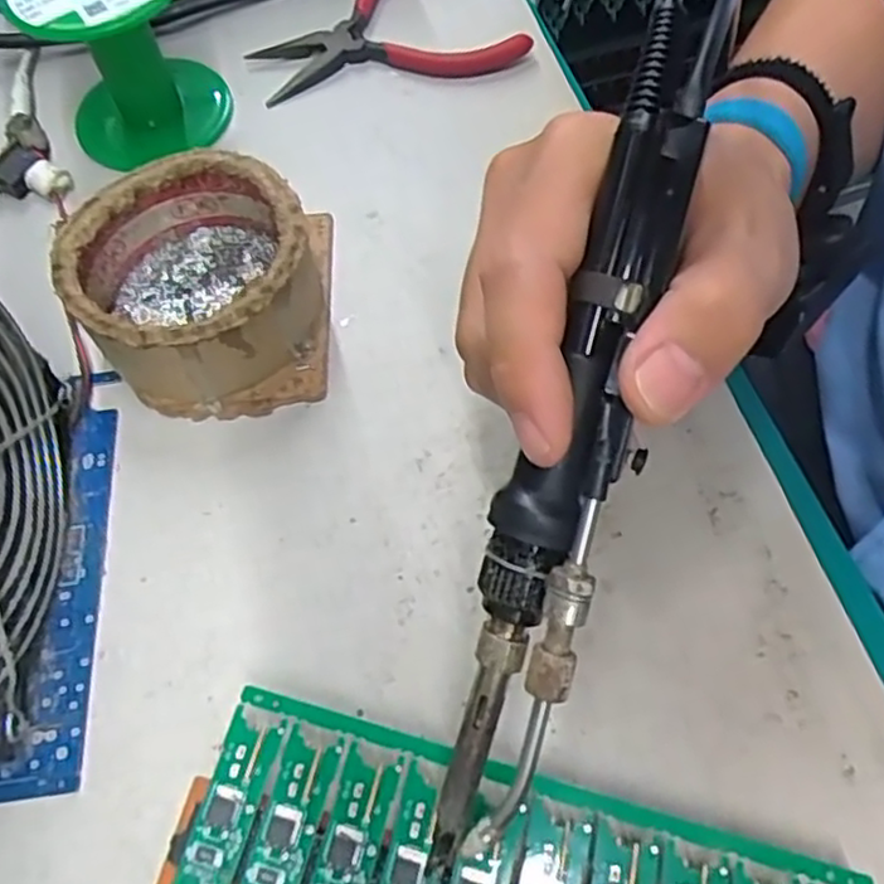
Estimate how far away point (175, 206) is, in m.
0.266
